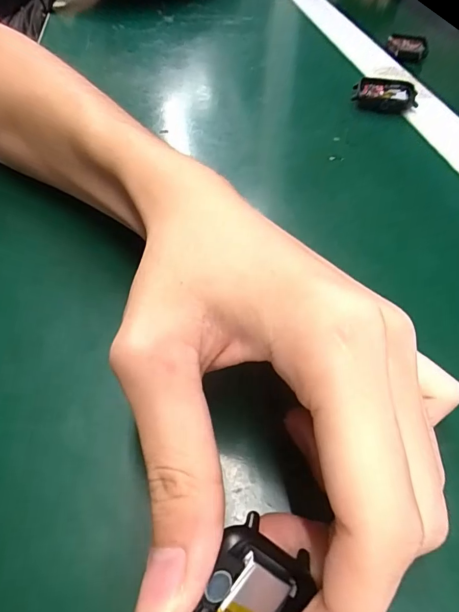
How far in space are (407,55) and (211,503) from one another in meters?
0.436

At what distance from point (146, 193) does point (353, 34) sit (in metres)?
0.602

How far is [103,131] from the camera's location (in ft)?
0.577

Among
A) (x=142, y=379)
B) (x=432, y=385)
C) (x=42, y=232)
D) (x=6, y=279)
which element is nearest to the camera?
(x=142, y=379)

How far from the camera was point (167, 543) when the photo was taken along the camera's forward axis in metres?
0.094

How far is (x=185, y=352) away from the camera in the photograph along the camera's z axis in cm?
11.1

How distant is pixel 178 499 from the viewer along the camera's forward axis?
0.097 meters

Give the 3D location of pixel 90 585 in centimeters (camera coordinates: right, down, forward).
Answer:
(-4.2, 8.4, 11.7)

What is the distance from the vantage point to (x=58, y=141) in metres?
0.192

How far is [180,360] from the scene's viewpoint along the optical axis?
10.9cm

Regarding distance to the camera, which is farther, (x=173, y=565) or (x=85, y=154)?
(x=85, y=154)

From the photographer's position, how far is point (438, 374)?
13.7 centimetres

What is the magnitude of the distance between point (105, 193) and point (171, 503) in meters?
0.139

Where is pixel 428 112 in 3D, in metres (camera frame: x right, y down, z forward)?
(0.158, -0.153, 0.310)

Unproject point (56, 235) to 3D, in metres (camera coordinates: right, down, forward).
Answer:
(-0.096, -0.039, 0.216)

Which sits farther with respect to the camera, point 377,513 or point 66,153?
point 66,153

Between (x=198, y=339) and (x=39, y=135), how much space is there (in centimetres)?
15.9

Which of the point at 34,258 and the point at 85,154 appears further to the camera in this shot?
the point at 34,258

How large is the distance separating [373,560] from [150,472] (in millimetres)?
56

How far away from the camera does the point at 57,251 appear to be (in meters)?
0.207

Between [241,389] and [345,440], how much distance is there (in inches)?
2.71

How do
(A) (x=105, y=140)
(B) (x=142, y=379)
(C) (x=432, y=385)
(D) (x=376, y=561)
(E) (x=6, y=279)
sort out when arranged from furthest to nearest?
(E) (x=6, y=279) > (A) (x=105, y=140) > (C) (x=432, y=385) > (B) (x=142, y=379) > (D) (x=376, y=561)

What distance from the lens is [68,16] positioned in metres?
0.487
